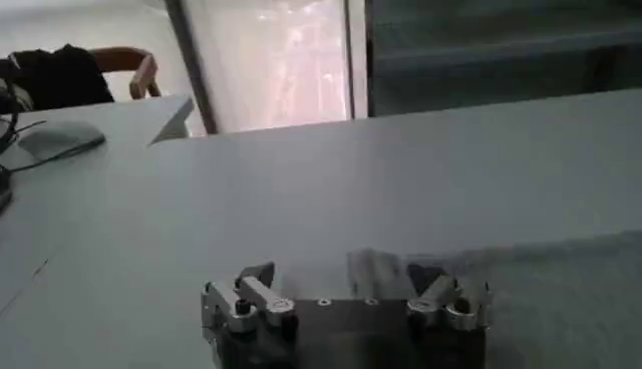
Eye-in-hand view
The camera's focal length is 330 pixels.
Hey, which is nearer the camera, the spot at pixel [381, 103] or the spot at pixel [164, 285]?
The spot at pixel [164, 285]

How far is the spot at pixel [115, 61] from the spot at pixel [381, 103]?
1.08 m

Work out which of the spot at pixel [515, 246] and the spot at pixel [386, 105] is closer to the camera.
The spot at pixel [515, 246]

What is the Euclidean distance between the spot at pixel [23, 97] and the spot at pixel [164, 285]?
1.34 m

